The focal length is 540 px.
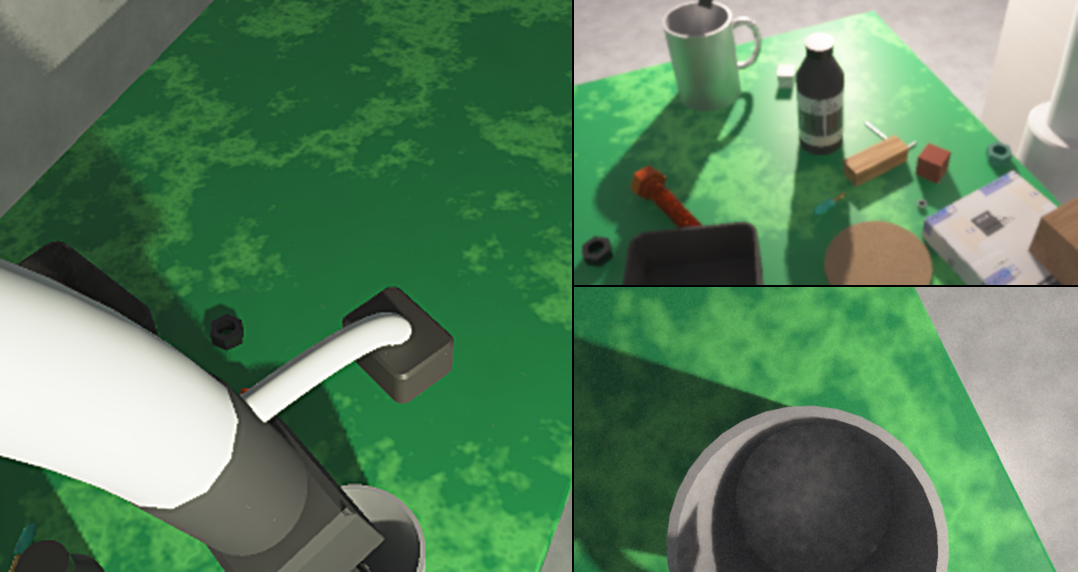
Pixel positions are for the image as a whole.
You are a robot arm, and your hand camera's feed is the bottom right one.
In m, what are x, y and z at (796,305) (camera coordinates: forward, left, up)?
(0.266, 0.015, 0.062)

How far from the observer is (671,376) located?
10.46 inches

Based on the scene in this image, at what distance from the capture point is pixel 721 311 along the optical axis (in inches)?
10.48

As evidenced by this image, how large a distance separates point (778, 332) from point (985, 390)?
0.69 meters

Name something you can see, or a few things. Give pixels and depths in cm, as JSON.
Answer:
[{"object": "mug", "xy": [808, 530], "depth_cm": 26.1}]

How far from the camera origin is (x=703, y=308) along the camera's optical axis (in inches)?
10.48

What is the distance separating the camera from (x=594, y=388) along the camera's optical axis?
26.6cm

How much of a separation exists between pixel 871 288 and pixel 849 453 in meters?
0.08

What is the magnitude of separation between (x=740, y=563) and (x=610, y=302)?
147 mm

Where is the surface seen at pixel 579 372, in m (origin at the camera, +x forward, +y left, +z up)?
(0.266, 0.125, 0.029)

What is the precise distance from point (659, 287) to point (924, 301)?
68.8 centimetres

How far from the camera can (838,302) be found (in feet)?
0.88

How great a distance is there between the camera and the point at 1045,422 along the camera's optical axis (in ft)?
2.92

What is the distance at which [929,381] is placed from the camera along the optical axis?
0.874 ft

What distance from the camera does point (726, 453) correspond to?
0.18 meters
